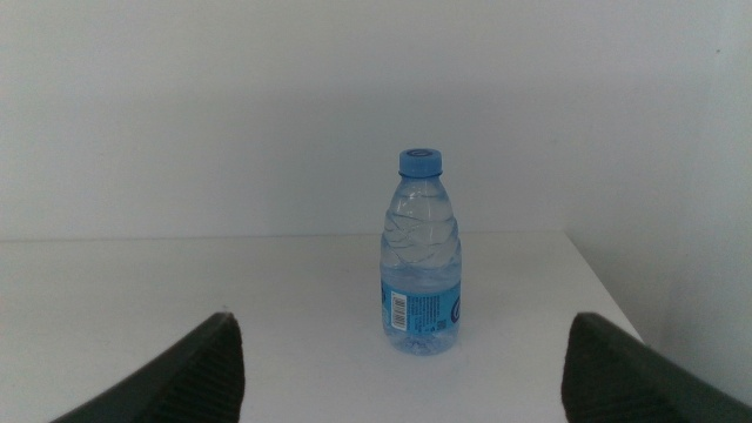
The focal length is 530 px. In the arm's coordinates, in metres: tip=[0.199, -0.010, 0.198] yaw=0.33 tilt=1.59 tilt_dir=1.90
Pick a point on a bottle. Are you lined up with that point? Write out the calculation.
Bottle: at (421, 250)
Spot straight below the gripper: below the image
Offset right in the image ≈ 0.022 m
Offset up in the image ≈ 0.263 m
Image right, in the arm's axes = (cos(yaw), sin(yaw)) = (cos(0.33), sin(0.33)) = (0.946, 0.324)
Image up, in the arm's axes = (-sin(yaw), cos(yaw)) = (-0.324, 0.946)
Move = offset right × image right + offset up × image up = 0.022 × (0.946, 0.324) + 0.263 × (-0.324, 0.946) = (-0.064, 0.256) m
Target = tip + move = (0.199, -0.010) + (-0.064, 0.256) = (0.135, 0.246) m
Length of the move = √((-0.064)² + 0.256²) = 0.264 m
Lined up (within 0.02 m)? 0.264 ≥ 0.02, so no
